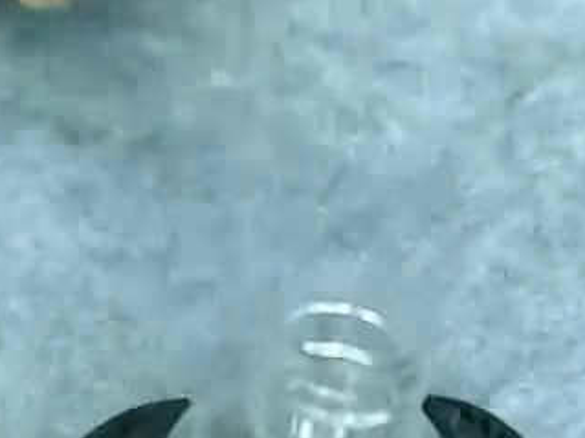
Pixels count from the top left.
Q1. Would you say the spot at pixel column 231, row 65 lies more than 7 cm from where the camera is?
A1. yes

Q2. Which is farther out, the spot at pixel column 72, row 394 or the spot at pixel column 584, row 175?
A2. the spot at pixel column 72, row 394

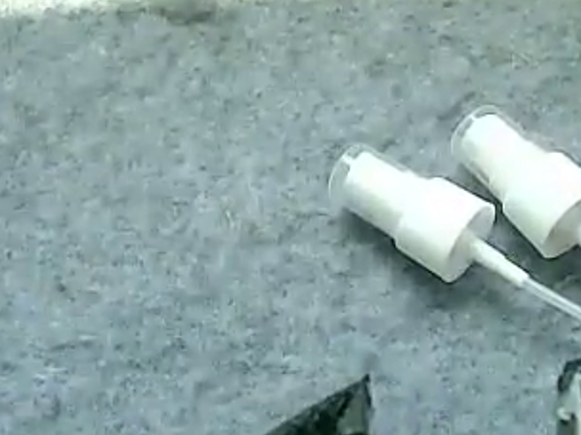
Q3. Would you say the spot at pixel column 27, row 352 lies more than 32 cm from where the camera is?
A3. no

Q4. Which is farther out, the spot at pixel column 432, row 359 or the spot at pixel column 107, row 63?
A4. the spot at pixel column 107, row 63

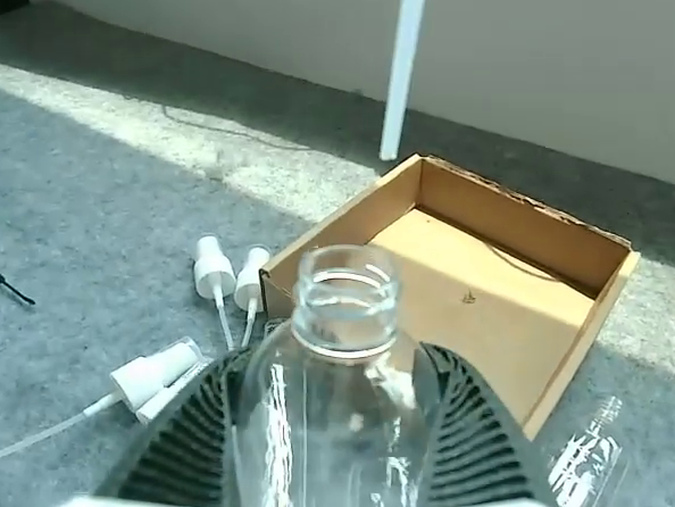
Q5. Would you say the spot at pixel column 197, row 217 lies more than 70 cm from where the camera is?
A5. no

Q6. Which is farther out, the box near column 584, row 338 or the spot at pixel column 483, row 123?
A6. the spot at pixel column 483, row 123

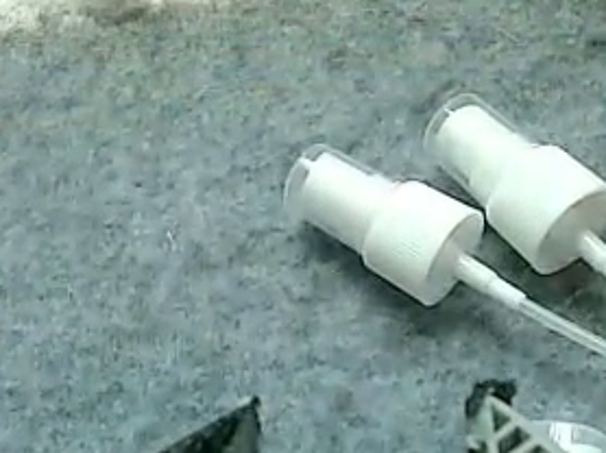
Q7. Would you say the spray tops near column 386, row 225 lies more than 11 cm from where the camera is?
A7. yes

